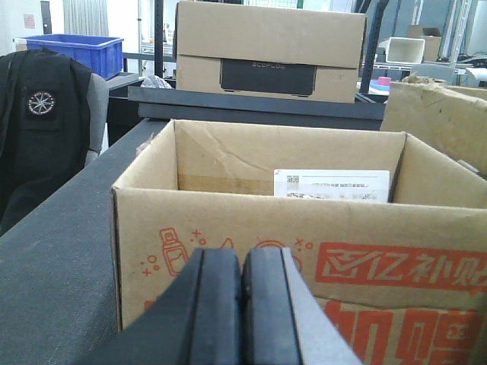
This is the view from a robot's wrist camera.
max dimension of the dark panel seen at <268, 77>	9.8 in.
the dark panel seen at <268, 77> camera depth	38.3 in.
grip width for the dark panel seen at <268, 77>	2.9 in.
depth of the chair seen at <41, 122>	41.2 in.
